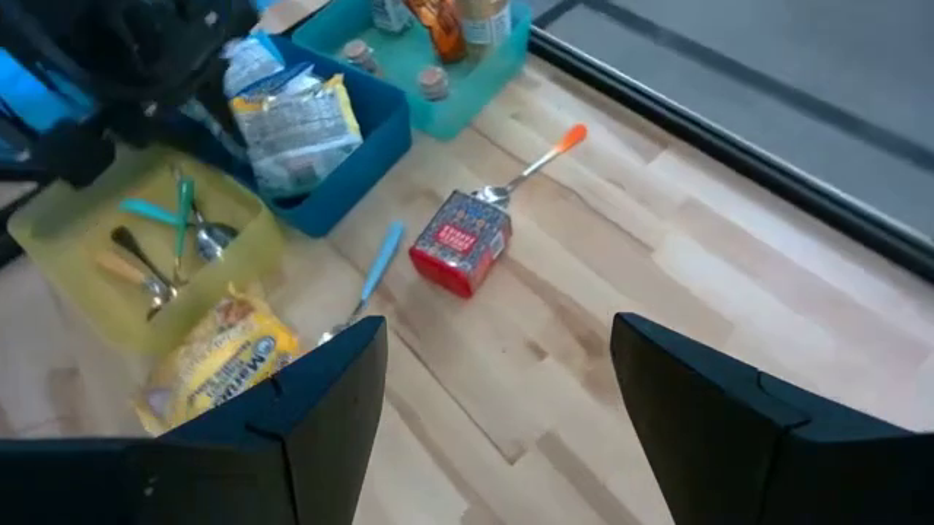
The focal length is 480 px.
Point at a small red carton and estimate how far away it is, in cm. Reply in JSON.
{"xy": [458, 247], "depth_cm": 43.3}
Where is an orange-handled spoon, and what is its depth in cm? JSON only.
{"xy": [493, 194], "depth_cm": 49.6}
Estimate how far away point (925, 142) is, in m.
1.404
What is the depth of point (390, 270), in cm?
48.5
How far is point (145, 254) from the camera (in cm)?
53.9
